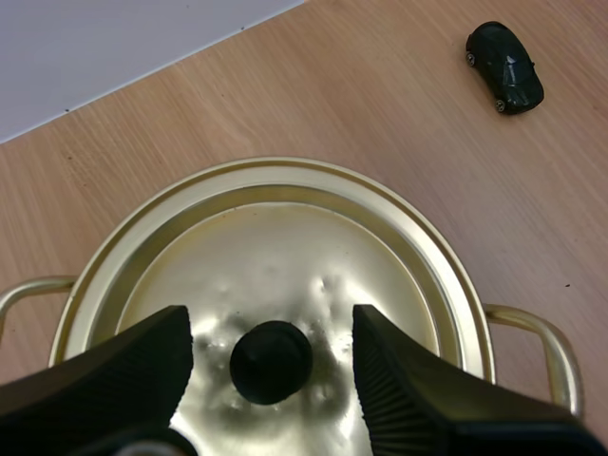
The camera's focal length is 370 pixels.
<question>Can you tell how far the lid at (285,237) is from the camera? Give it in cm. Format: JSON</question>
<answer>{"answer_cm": 16.1}</answer>
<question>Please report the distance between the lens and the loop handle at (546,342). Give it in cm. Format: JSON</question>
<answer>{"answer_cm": 12.8}</answer>
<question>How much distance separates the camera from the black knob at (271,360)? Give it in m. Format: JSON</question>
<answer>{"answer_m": 0.115}</answer>
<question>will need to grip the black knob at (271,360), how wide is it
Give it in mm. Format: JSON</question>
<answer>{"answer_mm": 30}</answer>
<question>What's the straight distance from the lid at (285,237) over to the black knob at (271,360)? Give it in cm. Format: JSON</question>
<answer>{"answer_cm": 5.9}</answer>
